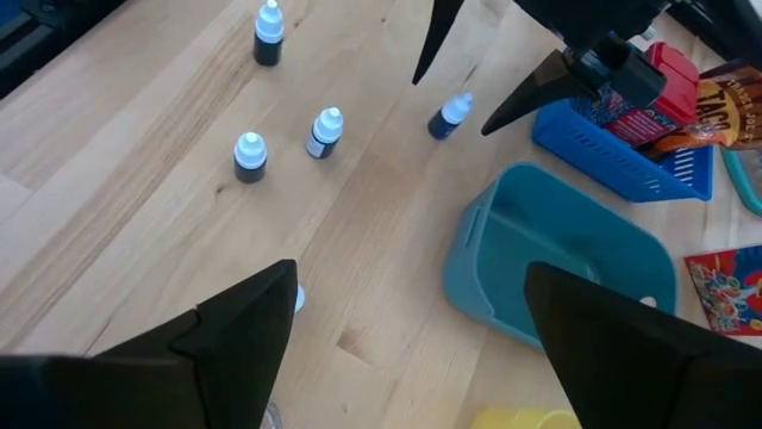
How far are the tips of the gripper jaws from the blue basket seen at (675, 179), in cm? 30.0 centimetres
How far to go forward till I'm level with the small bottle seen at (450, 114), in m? 0.194 metres
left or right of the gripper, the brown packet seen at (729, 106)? Right
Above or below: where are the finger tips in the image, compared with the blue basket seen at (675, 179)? Below
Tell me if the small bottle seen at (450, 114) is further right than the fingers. Yes
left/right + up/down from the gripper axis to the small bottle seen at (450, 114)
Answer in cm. Right by 4.2 centimetres / up by 2.3 centimetres
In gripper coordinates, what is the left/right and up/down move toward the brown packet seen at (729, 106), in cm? Right by 27.0 centimetres / up by 2.7 centimetres
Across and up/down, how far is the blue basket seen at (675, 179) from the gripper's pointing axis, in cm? Right by 22.4 centimetres / down by 2.7 centimetres
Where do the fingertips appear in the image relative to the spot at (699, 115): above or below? Below
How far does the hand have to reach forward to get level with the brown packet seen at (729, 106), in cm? 22.2 centimetres
